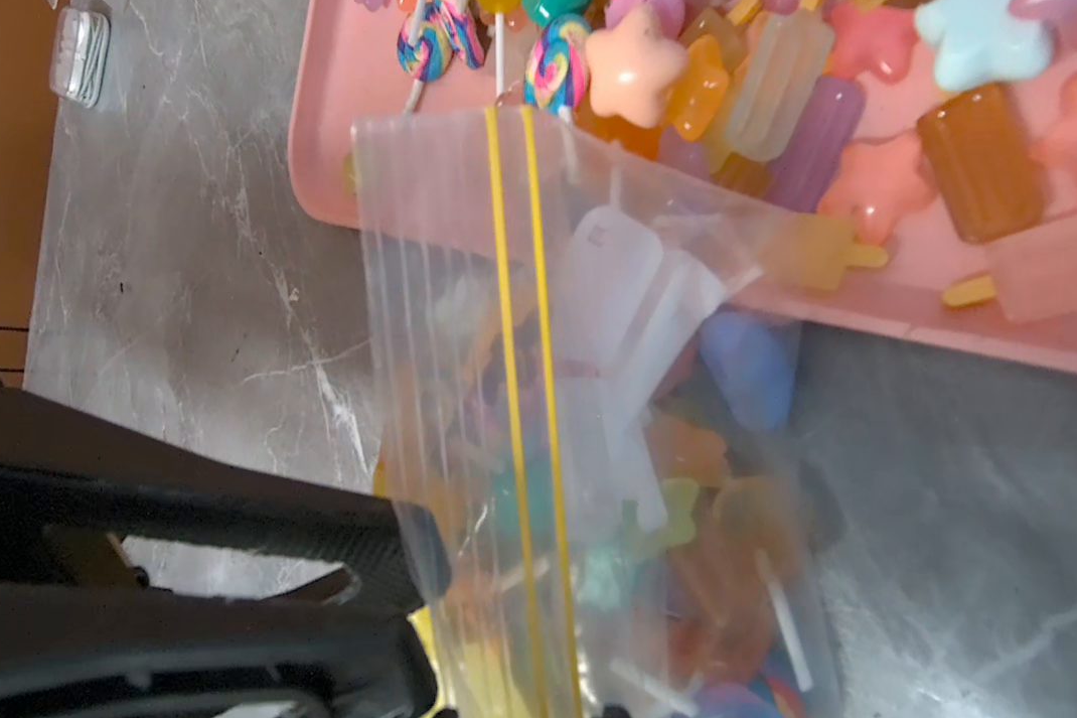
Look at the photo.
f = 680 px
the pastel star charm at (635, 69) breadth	23 millimetres.
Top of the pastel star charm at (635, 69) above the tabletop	31 millimetres.
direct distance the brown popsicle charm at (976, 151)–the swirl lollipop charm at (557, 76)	96 millimetres.
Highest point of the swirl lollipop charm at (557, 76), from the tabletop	26 millimetres.
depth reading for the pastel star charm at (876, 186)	142 millimetres.
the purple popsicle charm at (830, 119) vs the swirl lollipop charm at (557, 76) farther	The swirl lollipop charm.
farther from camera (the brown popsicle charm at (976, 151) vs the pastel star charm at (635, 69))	The pastel star charm.
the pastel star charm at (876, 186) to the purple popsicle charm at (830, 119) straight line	17 millimetres.
